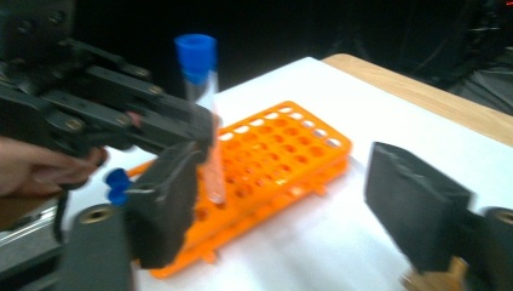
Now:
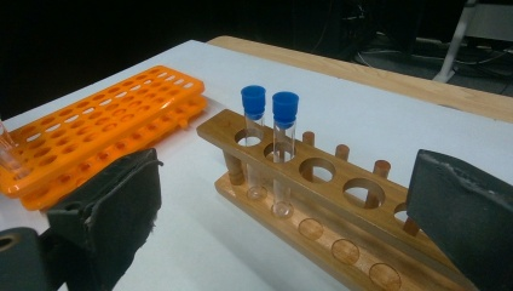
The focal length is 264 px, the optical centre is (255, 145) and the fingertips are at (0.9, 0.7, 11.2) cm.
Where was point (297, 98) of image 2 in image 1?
out of view
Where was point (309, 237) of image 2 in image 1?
out of view
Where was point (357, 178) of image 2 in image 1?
out of view
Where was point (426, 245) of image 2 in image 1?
out of view
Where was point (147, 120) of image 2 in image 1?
[287, 186]
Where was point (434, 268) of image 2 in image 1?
out of view
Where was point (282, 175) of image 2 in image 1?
out of view
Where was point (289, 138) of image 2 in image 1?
out of view
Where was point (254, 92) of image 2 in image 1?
out of view
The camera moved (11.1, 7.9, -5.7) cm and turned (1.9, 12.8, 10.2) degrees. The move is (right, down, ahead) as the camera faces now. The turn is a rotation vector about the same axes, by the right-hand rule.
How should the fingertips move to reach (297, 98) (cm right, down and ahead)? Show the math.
Match in image 1: out of view, so can't triangulate
Depth by eye ~ 16.0 cm
Right of the camera = (x - centre x) * depth / focal length = (297 - 255) * 16.0 / 264 = 2.5 cm
Down from the camera = (y - centre y) * depth / focal length = (98 - 145) * 16.0 / 264 = -2.8 cm
From the fingertips = (right, down, depth) - fingertips = (2.5, -2.8, 16.0) - (0.9, 0.7, 11.2) = (1.6, -3.5, 4.8) cm
If I closed now, would that point be between the fingertips? no
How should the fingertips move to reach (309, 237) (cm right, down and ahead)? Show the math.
Match in image 1: out of view, so can't triangulate
Depth by eye ~ 20.9 cm
Right of the camera = (x - centre x) * depth / focal length = (309 - 255) * 20.9 / 264 = 4.3 cm
Down from the camera = (y - centre y) * depth / focal length = (237 - 145) * 20.9 / 264 = 7.3 cm
From the fingertips = (right, down, depth) - fingertips = (4.3, 7.3, 20.9) - (0.9, 0.7, 11.2) = (3.4, 6.6, 9.7) cm
If I closed now, would that point be between the fingertips? no
